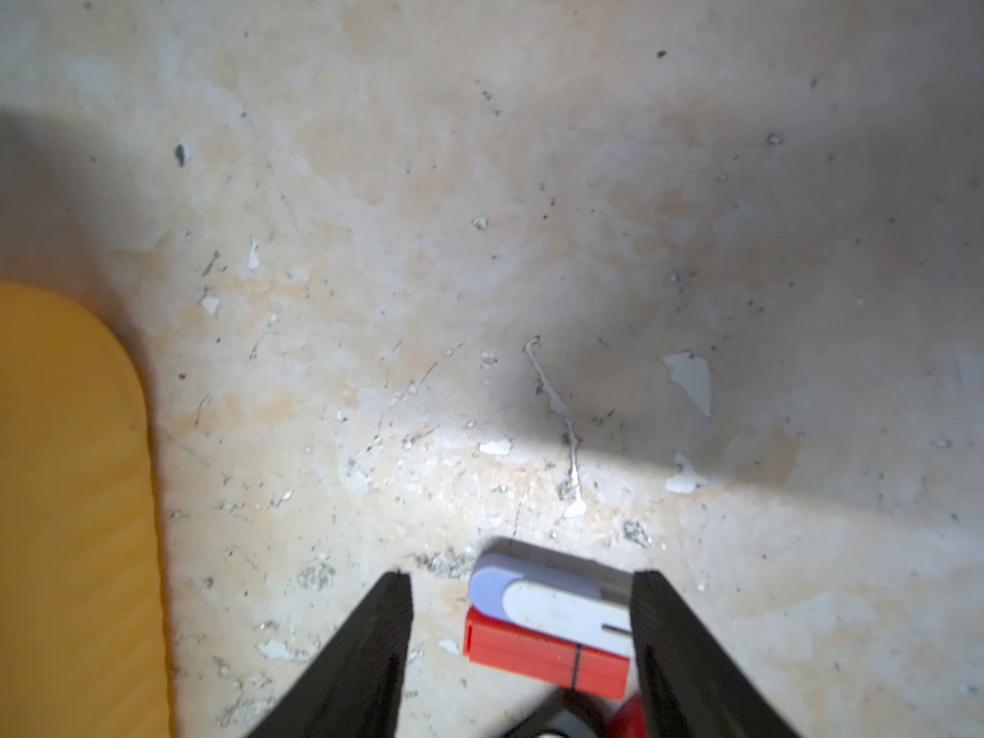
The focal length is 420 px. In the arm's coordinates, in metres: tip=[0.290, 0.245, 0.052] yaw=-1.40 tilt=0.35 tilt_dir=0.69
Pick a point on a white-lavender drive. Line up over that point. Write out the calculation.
White-lavender drive: pixel (545, 596)
Spot straight below the gripper: (526, 500)
Gap right in the image ≈ 0.007 m
Gap up in the image ≈ -0.028 m
Image right, in the arm's axes = (cos(yaw), sin(yaw)) = (cos(-1.40), sin(-1.40)) = (0.170, -0.985)
Image up, in the arm's axes = (-sin(yaw), cos(yaw)) = (0.985, 0.170)
Move = gap right × image right + gap up × image up = 0.007 × (0.170, -0.985) + (-0.028) × (0.985, 0.170) = (-0.026, -0.012) m
New position = tip + move = (0.290, 0.245) + (-0.026, -0.012) = (0.264, 0.233) m
Distance to move = √((-0.026)² + (-0.012)²) = 0.029 m
Already lined up (within 0.02 m)? 0.029 ≥ 0.02, so no
